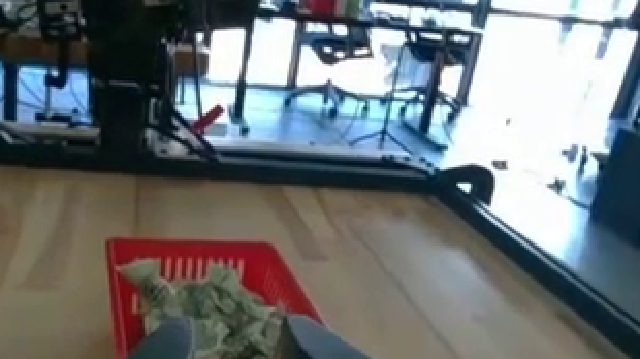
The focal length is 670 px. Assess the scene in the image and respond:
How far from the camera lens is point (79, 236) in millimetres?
542

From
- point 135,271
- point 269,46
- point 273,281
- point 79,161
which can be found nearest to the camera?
point 135,271

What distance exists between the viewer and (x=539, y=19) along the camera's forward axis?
15.754 feet

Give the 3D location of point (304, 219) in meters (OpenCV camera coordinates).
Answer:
(-0.018, 0.040, 0.674)

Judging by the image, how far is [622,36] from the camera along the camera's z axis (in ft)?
15.018

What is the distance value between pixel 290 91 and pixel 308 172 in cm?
379.6

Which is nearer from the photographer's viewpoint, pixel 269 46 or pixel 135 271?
pixel 135 271

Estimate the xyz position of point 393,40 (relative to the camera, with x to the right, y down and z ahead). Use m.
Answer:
(0.433, -0.870, 4.516)

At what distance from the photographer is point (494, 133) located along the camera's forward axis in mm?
4685

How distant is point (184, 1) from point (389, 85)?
4.103 m

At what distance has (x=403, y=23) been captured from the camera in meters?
4.199

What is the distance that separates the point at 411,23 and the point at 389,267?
12.469 ft

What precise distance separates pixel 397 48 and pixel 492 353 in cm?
415.5

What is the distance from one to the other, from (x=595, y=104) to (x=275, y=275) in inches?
184.32

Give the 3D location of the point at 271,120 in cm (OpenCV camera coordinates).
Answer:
(-29.9, -34.1, 402.2)

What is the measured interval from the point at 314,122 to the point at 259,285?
3701 millimetres

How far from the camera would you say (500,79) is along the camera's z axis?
4.854 m

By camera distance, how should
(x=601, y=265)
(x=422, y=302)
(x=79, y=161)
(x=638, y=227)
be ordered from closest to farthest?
(x=422, y=302) < (x=79, y=161) < (x=601, y=265) < (x=638, y=227)

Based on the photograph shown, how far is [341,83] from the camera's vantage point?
15.058 ft

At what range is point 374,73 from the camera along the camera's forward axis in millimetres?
4606

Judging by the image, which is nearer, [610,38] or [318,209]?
[318,209]

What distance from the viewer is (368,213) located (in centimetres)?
72.0

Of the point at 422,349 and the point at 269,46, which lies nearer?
the point at 422,349
